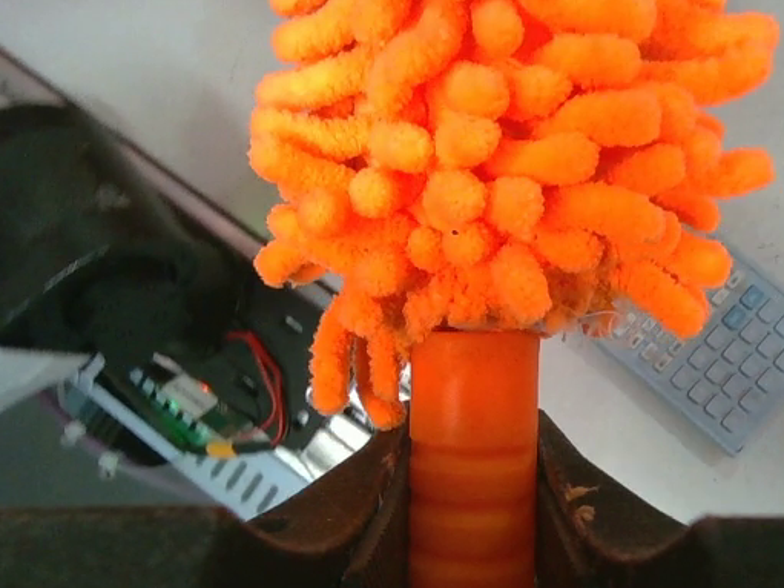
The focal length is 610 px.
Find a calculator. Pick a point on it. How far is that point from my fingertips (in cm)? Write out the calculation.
Where the fingertips would meet: at (476, 418), depth: about 14.9 cm
Calculator: at (724, 378), depth: about 29.7 cm
Forward = object depth - fingertip depth = 29.7 - 14.9 = 14.8 cm
Right of the fingertips: about 12.0 cm
Down from the fingertips: about -0.2 cm
Straight-line distance = sqrt(forward^2 + right^2 + down^2) = sqrt(14.8^2 + 12.0^2 + (-0.2)^2) = 19.1 cm
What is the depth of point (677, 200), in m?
0.110
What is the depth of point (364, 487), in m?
0.097
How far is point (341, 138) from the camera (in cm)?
10.2
